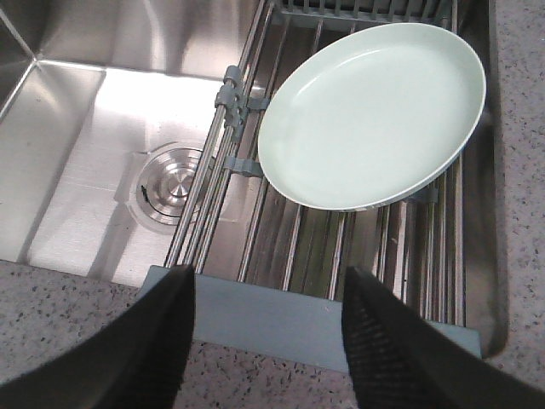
What's the distance to the point at column 432, row 278 from the camera position (centimetres)? around 28 cm
the point at column 256, row 367 further from lens than the point at column 484, row 164 nope
Along the viewing direction, how far away is the point at column 268, row 305 (centimetres)? around 24 cm
Which would the camera see as farther away: the point at column 134, row 314 or the point at column 347, row 289? the point at column 347, row 289
What depth does the camera see the point at column 484, row 46 at (centimetres)? around 33 cm
I want to know how far the point at column 256, row 367 is from the point at column 347, row 289. Report lengths in centimetres. around 14 cm
